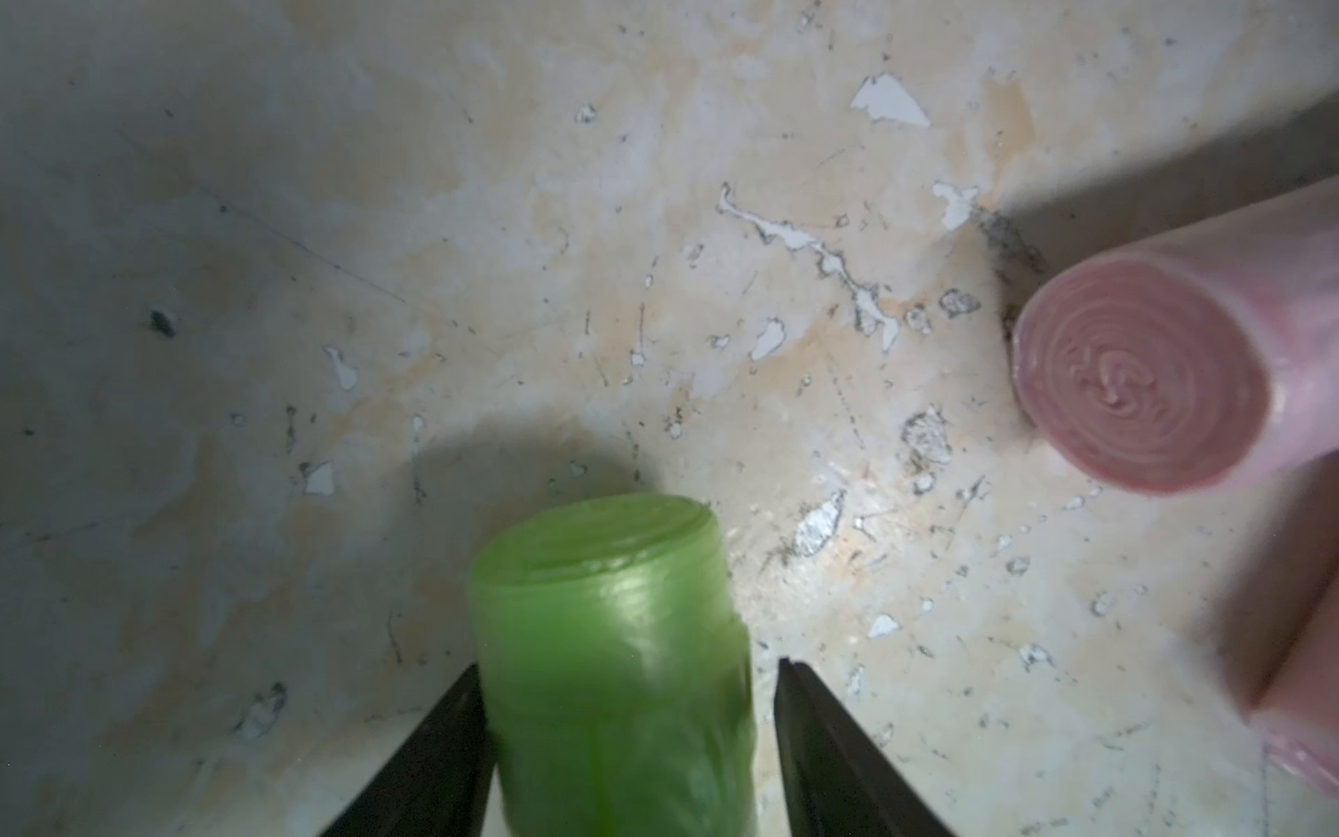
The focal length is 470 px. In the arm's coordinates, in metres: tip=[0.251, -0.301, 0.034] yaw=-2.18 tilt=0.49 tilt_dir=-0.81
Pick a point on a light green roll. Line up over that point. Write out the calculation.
Light green roll: pixel (617, 653)
Spot straight below the gripper: (647, 686)
Offset right in the image ≈ -0.007 m
Offset up in the image ≈ 0.017 m
Image right, in the arm's axes = (cos(yaw), sin(yaw)) = (cos(-2.18), sin(-2.18)) = (-0.572, -0.820)
Image up, in the arm's axes = (-sin(yaw), cos(yaw)) = (0.820, -0.572)
Move = offset right × image right + offset up × image up = -0.007 × (-0.572, -0.820) + 0.017 × (0.820, -0.572) = (0.018, -0.004) m
Target = tip + move = (0.251, -0.301) + (0.018, -0.004) = (0.269, -0.305) m
Length of the move = √(0.018² + (-0.004)²) = 0.018 m
Lined up before moving (within 0.02 m)? 0.018 < 0.02, so yes
